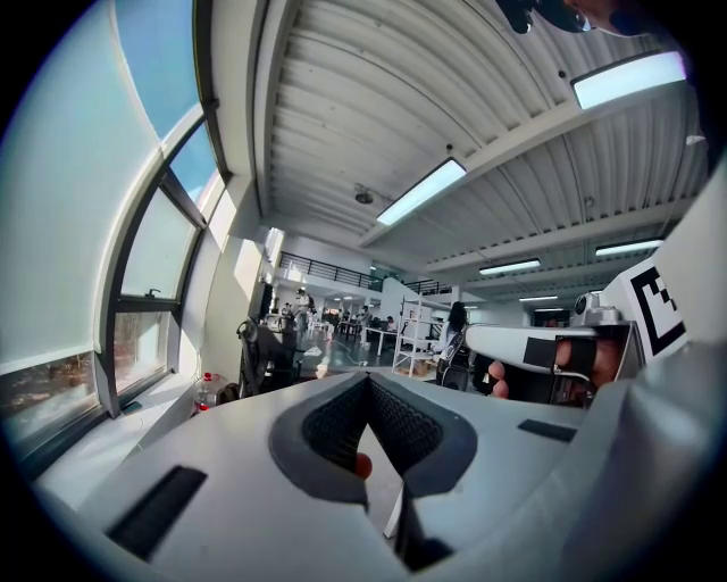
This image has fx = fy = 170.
The real-world distance between the surface at (393,279) and the surface at (366,302) is approximately 100 centimeters.
The real-world distance between the surface at (260,269) and the surface at (508,287) is approximately 512 centimeters.
The real-world distance between the surface at (264,151) and the surface at (353,230) is approximately 195 centimeters.
Relative to the camera, the surface at (508,287) sits at a depth of 362 centimeters.
In this photo, of the surface at (260,269) and the surface at (366,302), the more distant one is the surface at (366,302).
The range from the camera to the surface at (353,230) is 303 centimeters.
Depth comparison of the surface at (272,332) and the surface at (393,279): the farther is the surface at (393,279).
The camera depth at the surface at (264,151) is 126 centimeters.
